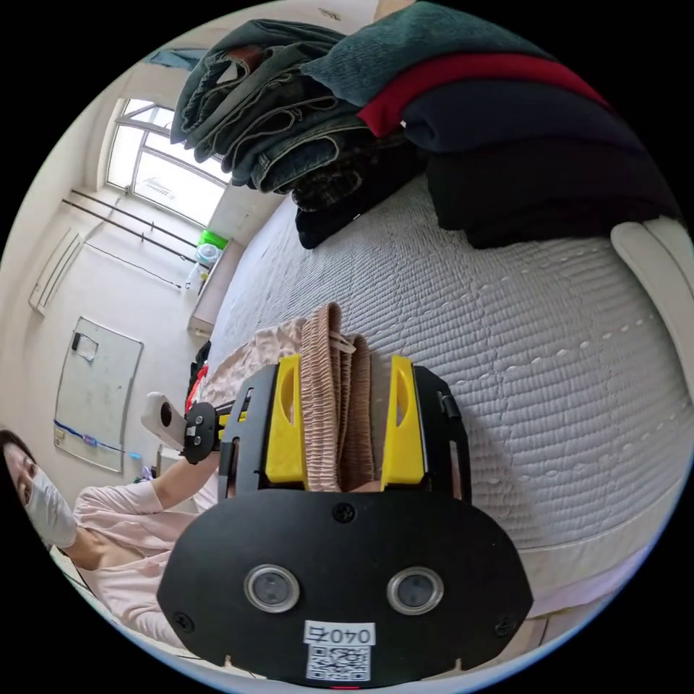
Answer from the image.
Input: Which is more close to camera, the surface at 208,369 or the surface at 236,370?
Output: The surface at 236,370
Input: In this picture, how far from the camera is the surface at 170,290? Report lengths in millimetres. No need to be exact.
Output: 1713 millimeters
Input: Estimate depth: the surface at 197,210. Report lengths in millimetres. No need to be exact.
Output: 1894 millimeters
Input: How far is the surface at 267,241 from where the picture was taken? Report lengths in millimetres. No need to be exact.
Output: 1105 millimeters
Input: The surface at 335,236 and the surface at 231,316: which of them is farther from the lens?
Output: The surface at 231,316
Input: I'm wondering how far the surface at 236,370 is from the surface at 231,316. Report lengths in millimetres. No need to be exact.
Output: 670 millimeters
